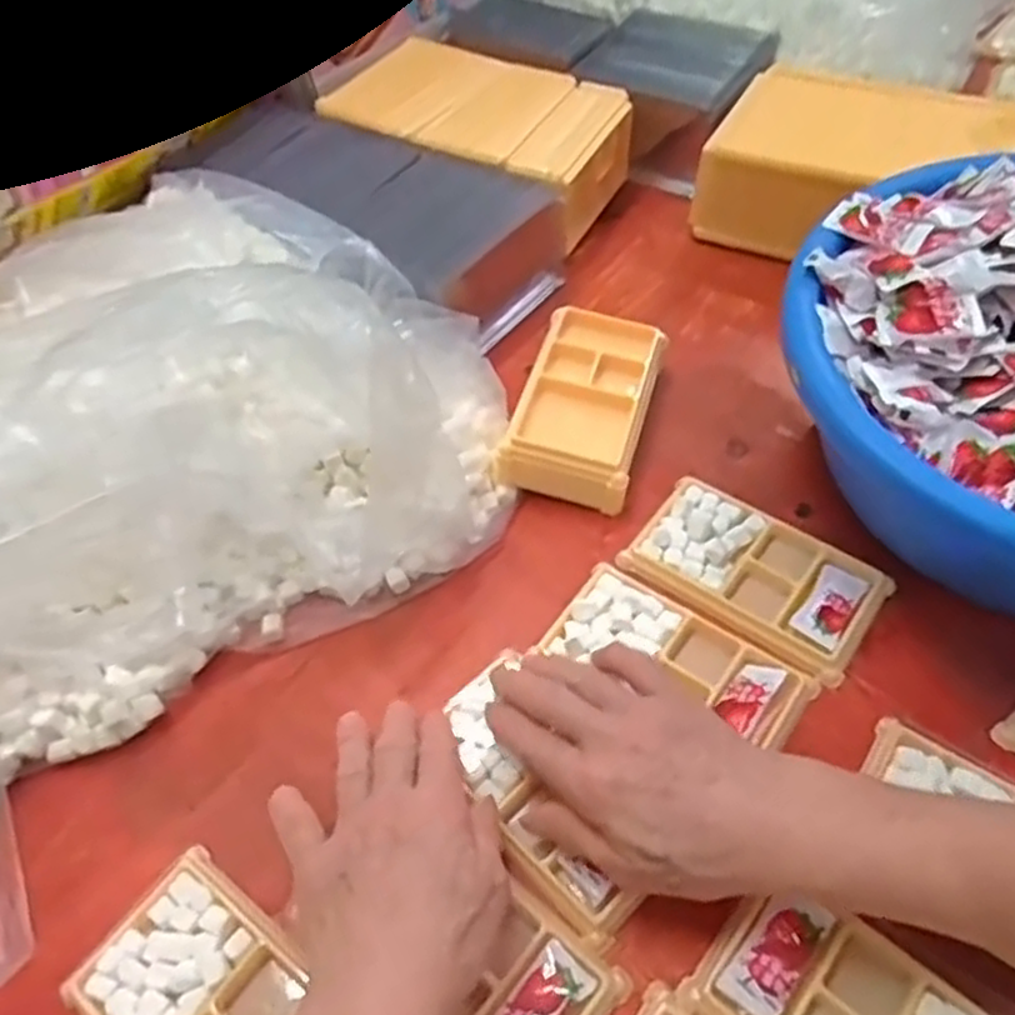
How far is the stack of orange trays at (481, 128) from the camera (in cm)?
72.3
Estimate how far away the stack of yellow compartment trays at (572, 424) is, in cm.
55.2
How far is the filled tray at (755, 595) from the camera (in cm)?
48.4
